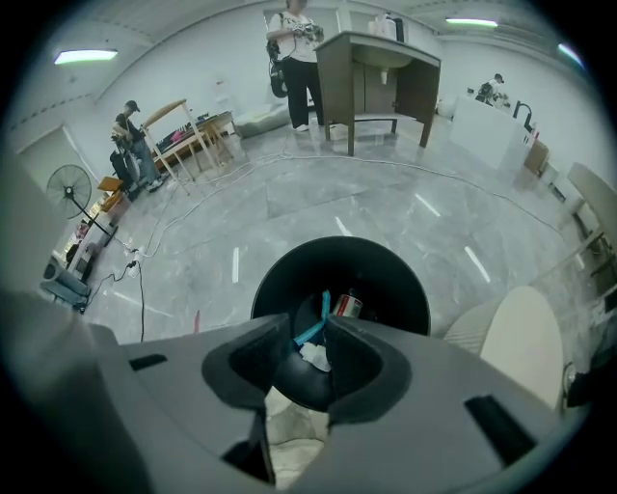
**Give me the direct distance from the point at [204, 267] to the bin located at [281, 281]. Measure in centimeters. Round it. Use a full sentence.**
From the point at [204, 267] to the bin located at [281, 281] it is 49 centimeters.

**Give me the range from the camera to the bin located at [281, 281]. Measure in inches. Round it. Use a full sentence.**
From the lens, the bin located at [281, 281] is about 9 inches away.

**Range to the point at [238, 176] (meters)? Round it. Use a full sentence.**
The depth of the point at [238, 176] is 0.96 meters.

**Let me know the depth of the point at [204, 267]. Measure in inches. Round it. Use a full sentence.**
The depth of the point at [204, 267] is 21 inches.

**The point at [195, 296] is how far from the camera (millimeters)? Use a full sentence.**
The distance from the camera to the point at [195, 296] is 458 millimeters.

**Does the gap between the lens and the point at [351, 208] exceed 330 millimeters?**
yes

